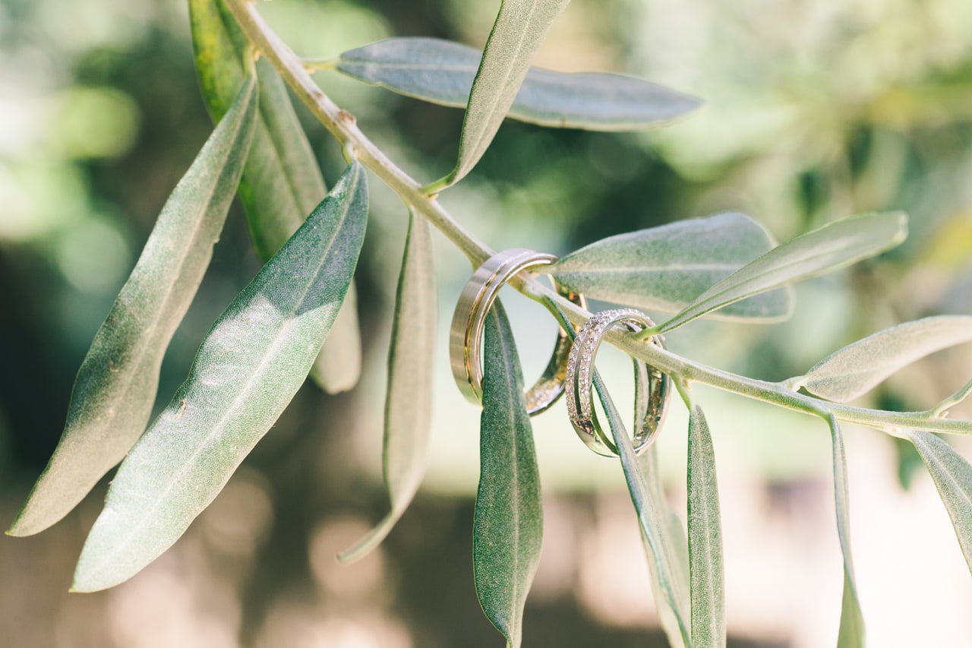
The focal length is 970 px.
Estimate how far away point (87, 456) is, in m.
0.132
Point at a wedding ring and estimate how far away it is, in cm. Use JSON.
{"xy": [476, 320], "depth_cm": 13.5}
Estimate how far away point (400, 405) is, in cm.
17.1
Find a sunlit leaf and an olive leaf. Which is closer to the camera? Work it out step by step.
Sunlit leaf: pixel (144, 325), depth ≈ 13.9 cm
Olive leaf: pixel (231, 392), depth ≈ 11.8 cm
Comparison: 11.8 < 13.9
Answer: olive leaf
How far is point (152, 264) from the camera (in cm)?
13.8
